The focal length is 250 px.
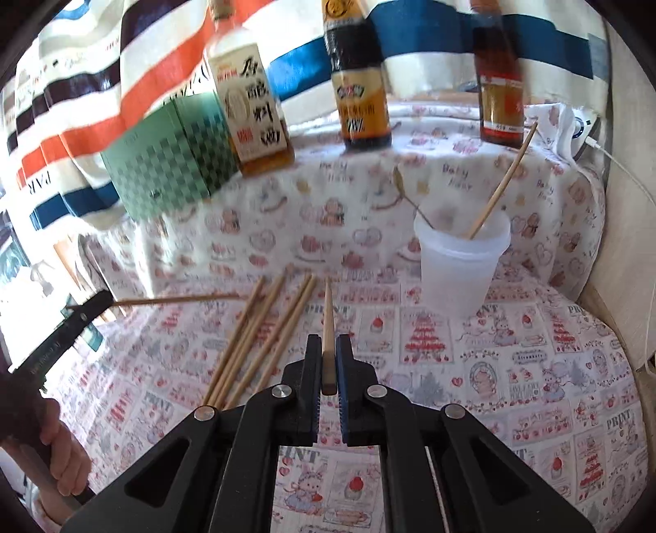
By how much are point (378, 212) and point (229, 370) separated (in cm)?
24.0

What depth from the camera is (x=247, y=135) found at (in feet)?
0.798

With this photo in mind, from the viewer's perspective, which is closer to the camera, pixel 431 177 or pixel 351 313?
pixel 431 177

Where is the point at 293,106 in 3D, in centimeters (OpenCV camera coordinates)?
(-4.5, -22.5, 27.5)

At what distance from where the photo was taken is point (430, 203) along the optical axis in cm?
25.6

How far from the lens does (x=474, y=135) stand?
10.50 inches

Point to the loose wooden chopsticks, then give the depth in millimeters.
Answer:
(274, 336), 270 millimeters

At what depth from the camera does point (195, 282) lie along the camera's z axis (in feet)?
1.301

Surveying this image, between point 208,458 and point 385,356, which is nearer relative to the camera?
point 208,458

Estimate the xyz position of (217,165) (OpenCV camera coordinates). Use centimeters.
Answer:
(-13.7, -13.8, 27.0)

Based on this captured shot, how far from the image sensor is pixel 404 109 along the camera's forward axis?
0.291 m

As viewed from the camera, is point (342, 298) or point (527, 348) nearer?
point (527, 348)

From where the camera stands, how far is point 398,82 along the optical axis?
0.621ft

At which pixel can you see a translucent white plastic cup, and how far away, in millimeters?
(459, 266), 194 millimeters

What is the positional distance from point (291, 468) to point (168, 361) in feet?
0.698

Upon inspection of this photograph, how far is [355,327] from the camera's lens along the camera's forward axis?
0.264 metres

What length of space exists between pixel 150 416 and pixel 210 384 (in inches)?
3.82

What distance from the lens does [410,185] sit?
0.248 meters

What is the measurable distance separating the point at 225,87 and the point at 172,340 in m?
0.328
